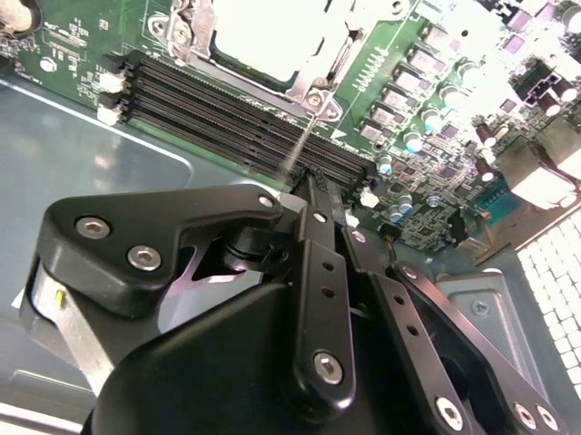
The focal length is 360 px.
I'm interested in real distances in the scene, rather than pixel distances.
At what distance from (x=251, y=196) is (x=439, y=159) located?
0.13 meters

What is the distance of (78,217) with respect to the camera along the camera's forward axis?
7.3 cm

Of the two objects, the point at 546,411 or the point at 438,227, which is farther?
the point at 438,227

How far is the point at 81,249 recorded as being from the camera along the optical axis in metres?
0.07

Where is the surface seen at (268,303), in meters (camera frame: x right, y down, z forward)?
(-0.005, 0.020, 0.082)

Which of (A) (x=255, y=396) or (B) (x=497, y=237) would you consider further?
(B) (x=497, y=237)

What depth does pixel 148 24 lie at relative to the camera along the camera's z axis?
0.17 metres

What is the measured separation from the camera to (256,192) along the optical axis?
0.380 ft

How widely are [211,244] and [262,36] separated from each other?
0.10 metres

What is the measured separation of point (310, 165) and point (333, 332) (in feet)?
0.49

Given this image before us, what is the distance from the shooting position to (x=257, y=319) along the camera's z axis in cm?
7.6

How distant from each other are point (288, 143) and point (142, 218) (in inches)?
5.28

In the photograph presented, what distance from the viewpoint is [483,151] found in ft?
0.64

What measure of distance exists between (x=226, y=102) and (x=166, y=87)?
0.03 m

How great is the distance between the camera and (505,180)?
7.88 inches

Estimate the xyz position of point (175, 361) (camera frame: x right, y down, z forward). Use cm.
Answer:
(-1.9, 2.5, 6.0)

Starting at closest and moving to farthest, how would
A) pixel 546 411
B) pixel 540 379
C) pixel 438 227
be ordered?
pixel 546 411 → pixel 540 379 → pixel 438 227

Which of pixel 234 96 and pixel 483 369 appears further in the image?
pixel 234 96

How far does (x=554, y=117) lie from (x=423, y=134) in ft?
0.20

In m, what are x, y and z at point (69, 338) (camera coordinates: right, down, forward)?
(-0.044, 0.025, 0.072)

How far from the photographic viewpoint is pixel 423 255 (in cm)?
25.5

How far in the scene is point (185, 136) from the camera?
0.690 ft

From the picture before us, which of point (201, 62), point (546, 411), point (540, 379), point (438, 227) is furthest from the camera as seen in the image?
point (438, 227)
